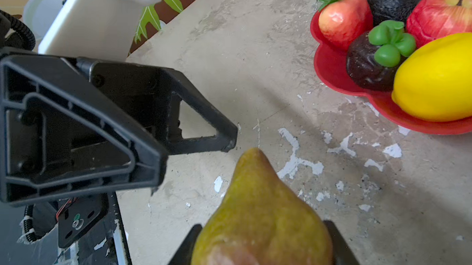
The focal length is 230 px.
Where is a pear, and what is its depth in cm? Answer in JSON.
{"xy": [263, 239], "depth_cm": 6.9}
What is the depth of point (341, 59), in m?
0.271
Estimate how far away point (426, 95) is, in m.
0.178
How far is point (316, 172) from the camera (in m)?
0.237
